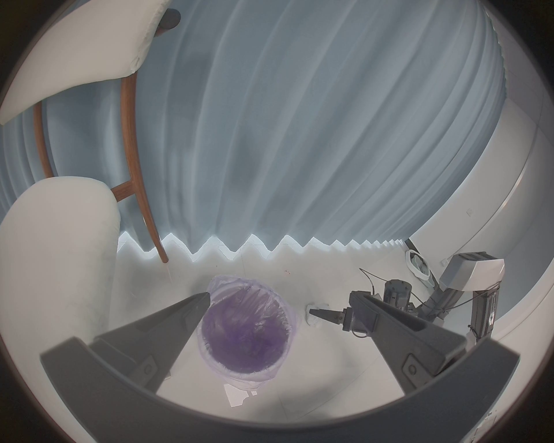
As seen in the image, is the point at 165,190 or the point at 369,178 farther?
the point at 369,178

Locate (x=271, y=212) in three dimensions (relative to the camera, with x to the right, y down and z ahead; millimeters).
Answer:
(-22, -43, 639)

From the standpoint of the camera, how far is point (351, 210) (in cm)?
75.7

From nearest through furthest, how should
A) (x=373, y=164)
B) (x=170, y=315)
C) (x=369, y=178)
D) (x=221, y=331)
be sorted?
(x=170, y=315) → (x=221, y=331) → (x=373, y=164) → (x=369, y=178)

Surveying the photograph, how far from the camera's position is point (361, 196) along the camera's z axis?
688 millimetres

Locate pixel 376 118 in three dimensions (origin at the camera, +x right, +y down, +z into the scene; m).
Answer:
(0.346, -0.357, 0.390)

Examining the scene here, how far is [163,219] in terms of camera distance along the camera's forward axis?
51.8 cm

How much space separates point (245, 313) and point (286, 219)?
380 mm

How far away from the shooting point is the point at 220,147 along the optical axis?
0.350 m

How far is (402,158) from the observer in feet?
1.715

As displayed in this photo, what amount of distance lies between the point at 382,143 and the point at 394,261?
1356 millimetres

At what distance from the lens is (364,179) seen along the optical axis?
1.817 feet

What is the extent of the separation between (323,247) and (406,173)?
675 mm

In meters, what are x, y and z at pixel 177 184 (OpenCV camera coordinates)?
(-0.292, -0.110, 0.386)

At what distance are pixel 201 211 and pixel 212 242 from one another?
26.6 centimetres

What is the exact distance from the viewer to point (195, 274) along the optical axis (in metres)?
0.546

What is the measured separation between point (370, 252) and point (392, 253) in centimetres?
47.5

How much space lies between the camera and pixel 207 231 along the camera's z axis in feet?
1.910

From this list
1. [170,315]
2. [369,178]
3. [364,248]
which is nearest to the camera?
[170,315]

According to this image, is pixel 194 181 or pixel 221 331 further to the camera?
pixel 221 331

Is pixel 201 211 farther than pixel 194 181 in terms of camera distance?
Yes

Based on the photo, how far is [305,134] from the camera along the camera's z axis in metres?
0.410

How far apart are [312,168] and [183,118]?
389mm
